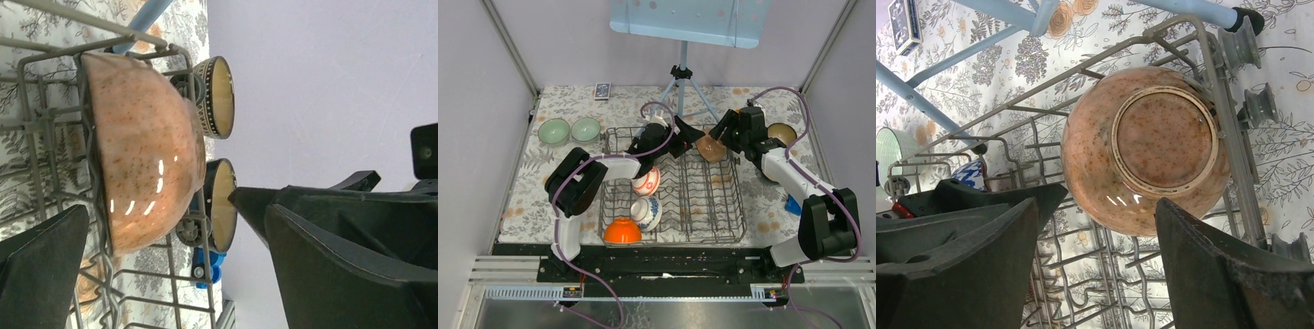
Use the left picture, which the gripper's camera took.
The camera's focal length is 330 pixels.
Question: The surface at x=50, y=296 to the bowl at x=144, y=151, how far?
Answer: 8 centimetres.

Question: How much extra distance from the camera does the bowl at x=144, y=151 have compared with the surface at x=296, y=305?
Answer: 4 centimetres.

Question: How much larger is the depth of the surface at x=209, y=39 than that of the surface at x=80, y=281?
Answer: 39 centimetres.

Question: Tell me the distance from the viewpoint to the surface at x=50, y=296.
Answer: 10 centimetres.

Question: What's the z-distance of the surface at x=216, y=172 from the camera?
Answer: 40 centimetres.

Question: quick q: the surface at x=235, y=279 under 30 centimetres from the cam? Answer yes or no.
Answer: No.

